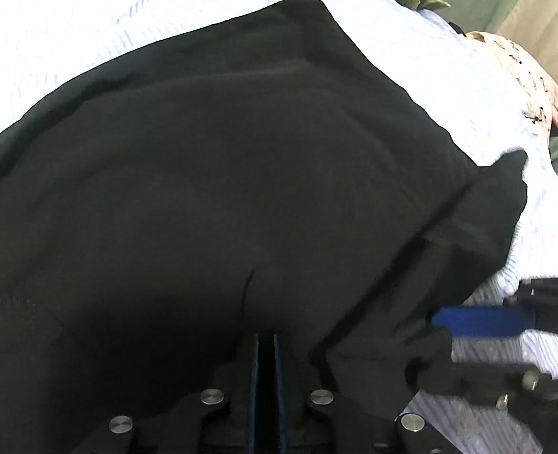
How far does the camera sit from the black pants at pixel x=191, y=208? about 4.6 inches
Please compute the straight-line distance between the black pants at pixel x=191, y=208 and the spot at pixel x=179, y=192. about 0.3 inches
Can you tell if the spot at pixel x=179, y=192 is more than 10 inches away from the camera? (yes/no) no
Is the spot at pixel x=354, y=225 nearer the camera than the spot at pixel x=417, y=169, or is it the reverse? the spot at pixel x=354, y=225
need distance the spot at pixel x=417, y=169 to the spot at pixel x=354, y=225 about 2.9 inches
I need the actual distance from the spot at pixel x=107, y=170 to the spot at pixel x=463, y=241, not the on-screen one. about 7.5 inches
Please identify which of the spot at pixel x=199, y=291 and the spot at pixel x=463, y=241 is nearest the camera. the spot at pixel x=199, y=291
